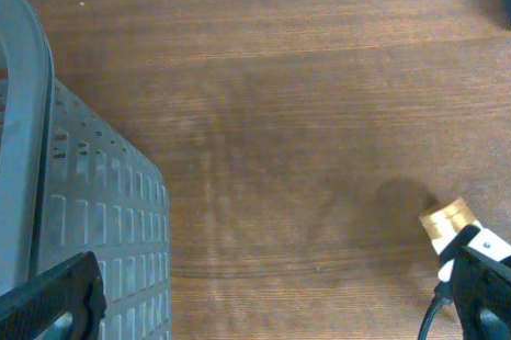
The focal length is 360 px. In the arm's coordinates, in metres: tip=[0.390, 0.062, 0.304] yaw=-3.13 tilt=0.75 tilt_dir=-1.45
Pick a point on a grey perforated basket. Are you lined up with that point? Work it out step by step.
Grey perforated basket: at (47, 192)
Spot straight below the gripper: (306, 252)
Error right in the image: about -0.102 m
Error up in the image: about 0.027 m
Image right, in the arm's axes = (cos(yaw), sin(yaw)) = (cos(-3.13), sin(-3.13)) = (-1.000, -0.012)
Image up, in the arm's axes = (-sin(yaw), cos(yaw)) = (0.012, -1.000)
Move = error right * image right + error up * image up = -0.102 * (-1.000, -0.012) + 0.027 * (0.012, -1.000) = (0.102, -0.026) m
Goal = tip + move = (0.390, 0.062) + (0.102, -0.026) = (0.492, 0.036) m
Distance to move = sqrt(0.102^2 + (-0.026)^2) = 0.105 m
Lined up (within 0.02 m)? 0.105 >= 0.02, so no
